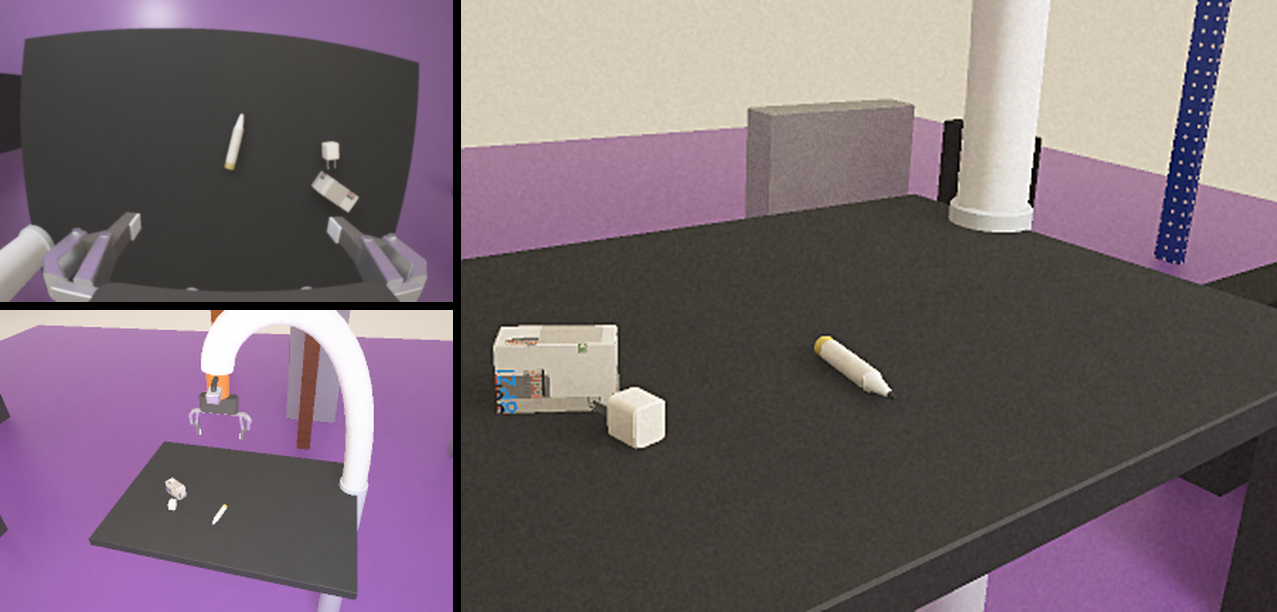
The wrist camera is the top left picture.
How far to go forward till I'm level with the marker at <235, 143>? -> 27.4 cm.
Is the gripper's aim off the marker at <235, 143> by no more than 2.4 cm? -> Yes.
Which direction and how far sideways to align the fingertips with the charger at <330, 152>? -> 16.5 cm right.
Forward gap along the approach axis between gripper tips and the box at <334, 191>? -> 24.8 cm.
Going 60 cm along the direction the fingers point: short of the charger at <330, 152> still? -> No.
